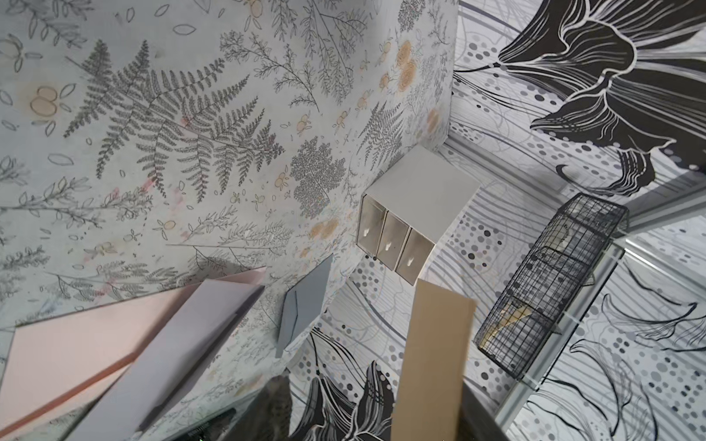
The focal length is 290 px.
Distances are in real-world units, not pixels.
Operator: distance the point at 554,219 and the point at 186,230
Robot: 67cm
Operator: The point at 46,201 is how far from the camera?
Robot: 16cm
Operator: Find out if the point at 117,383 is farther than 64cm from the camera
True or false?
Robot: False
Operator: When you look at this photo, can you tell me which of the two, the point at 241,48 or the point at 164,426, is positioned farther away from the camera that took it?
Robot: The point at 164,426
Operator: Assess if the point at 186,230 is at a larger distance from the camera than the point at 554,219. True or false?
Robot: False
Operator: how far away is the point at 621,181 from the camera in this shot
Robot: 53cm
